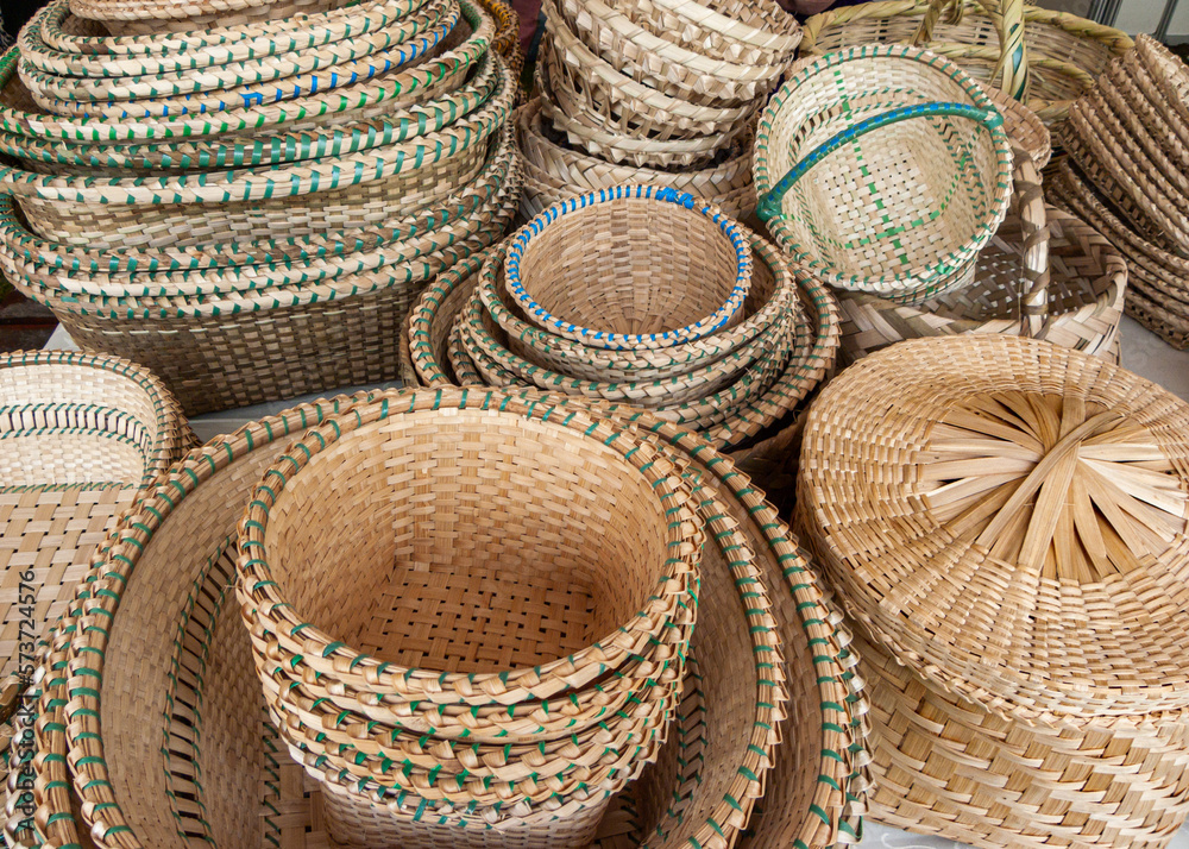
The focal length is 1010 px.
measured depth of the spot at (974,515)	0.602 meters
depth order the spot at (930,410) vs the woven basket with teal rim at (882,171) - farther	the woven basket with teal rim at (882,171)
closer to viewer the spot at (947,385) vs the spot at (113,446)	the spot at (947,385)
distance between the spot at (930,410) and the woven basket with teal rim at (882,171)	0.391 meters
